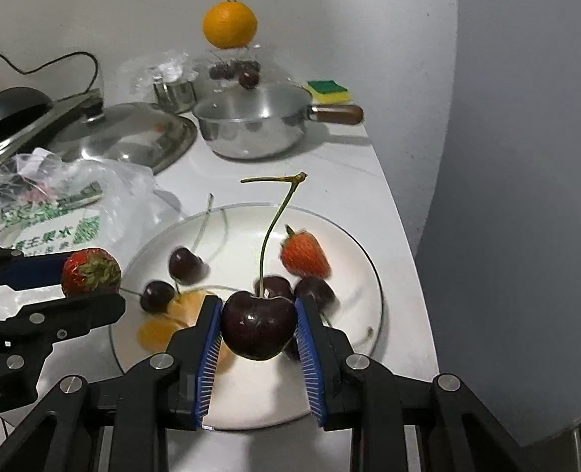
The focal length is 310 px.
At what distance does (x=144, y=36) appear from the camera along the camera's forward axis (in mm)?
536

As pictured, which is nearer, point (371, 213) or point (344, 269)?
point (344, 269)

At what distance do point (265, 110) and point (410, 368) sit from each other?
37.4 cm

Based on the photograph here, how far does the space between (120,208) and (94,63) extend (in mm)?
616

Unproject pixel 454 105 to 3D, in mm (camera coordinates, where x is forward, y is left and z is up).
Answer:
(415, -273, 205)

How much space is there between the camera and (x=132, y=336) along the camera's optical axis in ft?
0.601

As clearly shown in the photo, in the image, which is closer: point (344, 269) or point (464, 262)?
point (344, 269)

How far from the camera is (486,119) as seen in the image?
0.334 m

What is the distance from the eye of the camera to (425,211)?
0.836 metres

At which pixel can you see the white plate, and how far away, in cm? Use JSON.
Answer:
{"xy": [355, 263], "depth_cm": 22.2}

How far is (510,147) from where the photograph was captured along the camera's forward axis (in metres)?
0.291

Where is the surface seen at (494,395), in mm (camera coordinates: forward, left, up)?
(304, -281, -216)

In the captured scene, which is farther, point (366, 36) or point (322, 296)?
point (366, 36)

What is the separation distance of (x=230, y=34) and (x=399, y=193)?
0.588 metres

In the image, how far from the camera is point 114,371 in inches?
7.19

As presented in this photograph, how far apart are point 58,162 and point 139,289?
0.810 ft

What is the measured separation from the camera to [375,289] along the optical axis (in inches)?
7.72

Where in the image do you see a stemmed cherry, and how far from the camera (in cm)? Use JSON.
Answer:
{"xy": [258, 324], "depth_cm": 10.7}

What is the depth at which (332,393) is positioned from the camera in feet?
0.241
